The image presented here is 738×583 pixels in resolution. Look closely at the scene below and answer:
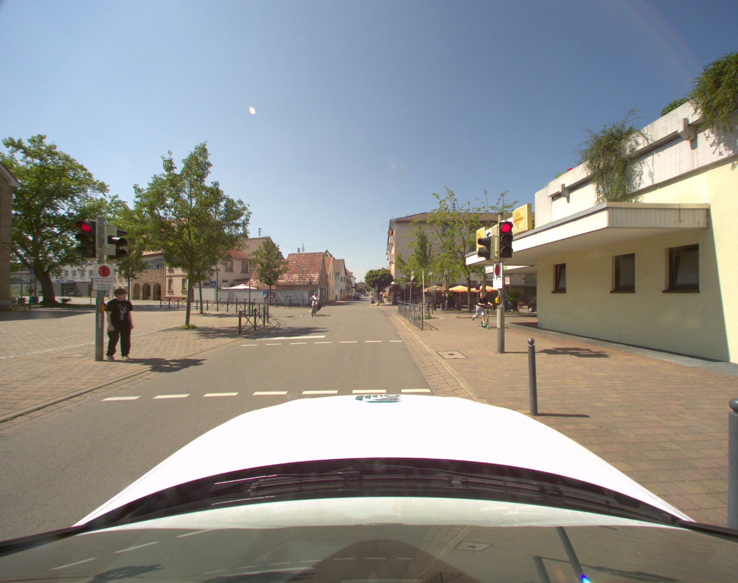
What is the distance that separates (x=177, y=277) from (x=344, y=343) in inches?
1743

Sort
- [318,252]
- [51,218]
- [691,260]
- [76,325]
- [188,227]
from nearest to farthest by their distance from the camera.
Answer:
[691,260] → [188,227] → [76,325] → [51,218] → [318,252]

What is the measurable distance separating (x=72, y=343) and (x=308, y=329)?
7414mm

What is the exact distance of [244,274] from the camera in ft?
156

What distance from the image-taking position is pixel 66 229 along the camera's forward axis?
26964 mm

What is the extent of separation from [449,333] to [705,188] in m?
6.70

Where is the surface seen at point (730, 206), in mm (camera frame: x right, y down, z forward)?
(6739, -1551, 5222)

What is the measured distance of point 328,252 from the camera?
223ft

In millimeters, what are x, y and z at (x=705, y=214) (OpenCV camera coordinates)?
(6736, -1504, 5612)

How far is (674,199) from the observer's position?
6.19 meters

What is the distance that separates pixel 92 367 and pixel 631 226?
11442mm

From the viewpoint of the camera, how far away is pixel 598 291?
811 centimetres

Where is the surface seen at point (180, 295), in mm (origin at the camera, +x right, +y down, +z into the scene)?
(-28905, 810, 41156)

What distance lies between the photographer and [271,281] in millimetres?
33462

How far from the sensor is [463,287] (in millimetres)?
33641

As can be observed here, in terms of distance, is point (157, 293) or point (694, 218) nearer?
point (694, 218)

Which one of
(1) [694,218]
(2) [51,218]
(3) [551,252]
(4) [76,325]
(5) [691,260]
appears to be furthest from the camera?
(2) [51,218]

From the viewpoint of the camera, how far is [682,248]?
20.4 ft

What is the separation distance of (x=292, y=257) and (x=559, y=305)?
1501 inches

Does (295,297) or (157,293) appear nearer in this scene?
(295,297)

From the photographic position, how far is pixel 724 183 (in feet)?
17.5

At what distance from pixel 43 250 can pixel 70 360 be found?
31.8 meters

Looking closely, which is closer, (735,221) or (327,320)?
(735,221)
